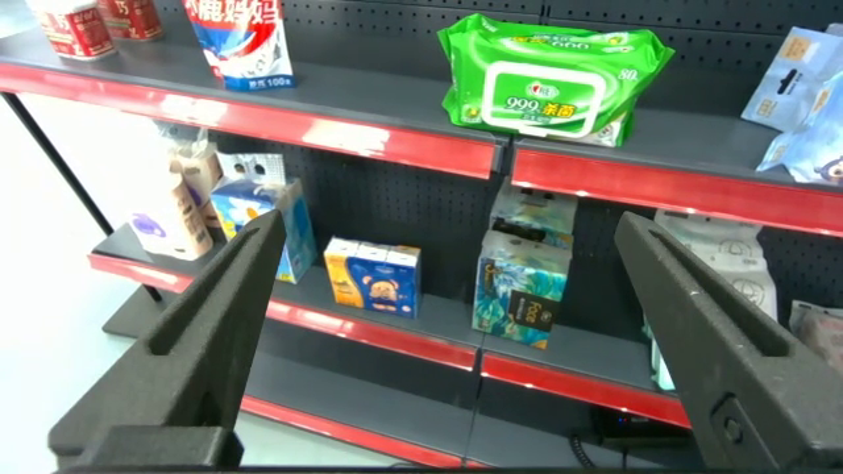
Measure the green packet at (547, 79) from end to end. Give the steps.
Actual size ≈ 18.9 cm
Edge pixels: (452, 70), (643, 89)
Size in pixels = √((643 − 452)² + (89 − 70)²) = 192 px
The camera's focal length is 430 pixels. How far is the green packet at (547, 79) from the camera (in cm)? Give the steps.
Depth = focal length × actual size ÷ size in pixels = 430 × 18.9 ÷ 192 = 42.3 cm
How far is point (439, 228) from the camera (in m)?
0.92
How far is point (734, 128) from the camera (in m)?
0.50
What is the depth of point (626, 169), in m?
0.45
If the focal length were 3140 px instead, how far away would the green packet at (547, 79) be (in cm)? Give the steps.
Depth = focal length × actual size ÷ size in pixels = 3140 × 18.9 ÷ 192 = 309.1 cm
